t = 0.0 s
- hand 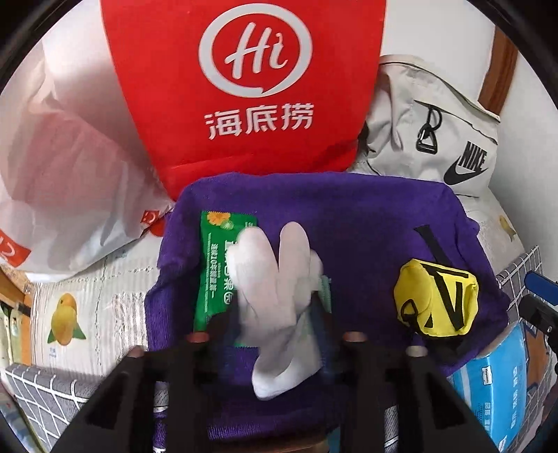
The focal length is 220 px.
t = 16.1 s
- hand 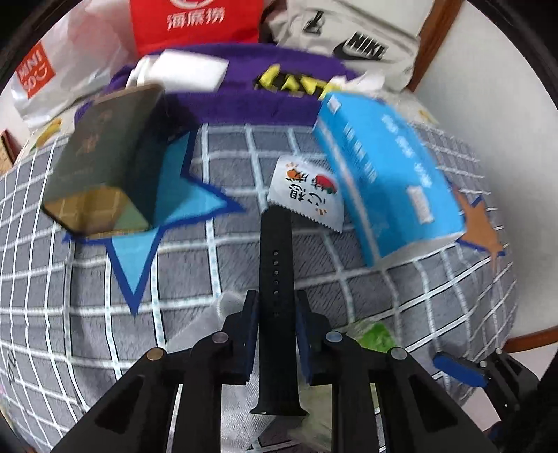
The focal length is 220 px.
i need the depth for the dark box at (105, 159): about 8.9 centimeters
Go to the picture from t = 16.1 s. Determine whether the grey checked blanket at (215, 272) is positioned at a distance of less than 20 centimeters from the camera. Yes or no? yes
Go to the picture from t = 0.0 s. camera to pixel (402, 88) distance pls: about 17.1 centimeters
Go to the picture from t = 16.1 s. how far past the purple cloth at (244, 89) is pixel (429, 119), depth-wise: about 16.3 centimeters
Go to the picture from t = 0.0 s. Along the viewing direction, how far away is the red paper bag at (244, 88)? about 13.7 centimeters
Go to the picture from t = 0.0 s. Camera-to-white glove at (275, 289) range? about 11.9 centimeters
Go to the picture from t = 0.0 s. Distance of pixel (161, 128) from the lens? about 15.1 centimeters
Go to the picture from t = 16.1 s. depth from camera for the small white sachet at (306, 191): about 16.6 centimeters
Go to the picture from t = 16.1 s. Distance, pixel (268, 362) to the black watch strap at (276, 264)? about 5.9 centimeters
